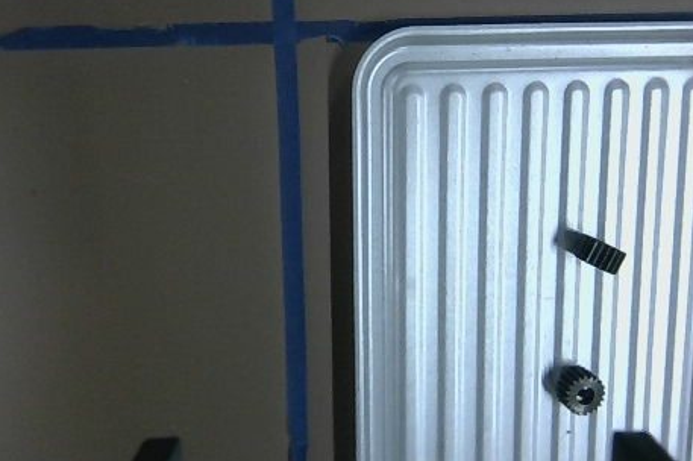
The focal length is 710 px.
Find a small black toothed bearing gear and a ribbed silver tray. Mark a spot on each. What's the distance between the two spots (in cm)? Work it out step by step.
Small black toothed bearing gear: at (581, 390), depth ≈ 35.7 cm
Ribbed silver tray: at (504, 137), depth ≈ 33.5 cm
Gap across the image ≈ 13.4 cm
Depth gap = 35.7 - 33.5 = 2.2 cm
Total distance = sqrt(gap across the image^2 + depth gap^2) = sqrt(13.4^2 + 2.2^2) = 13.6 cm
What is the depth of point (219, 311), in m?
0.34
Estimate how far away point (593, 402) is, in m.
0.35
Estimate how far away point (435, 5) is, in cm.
32.4
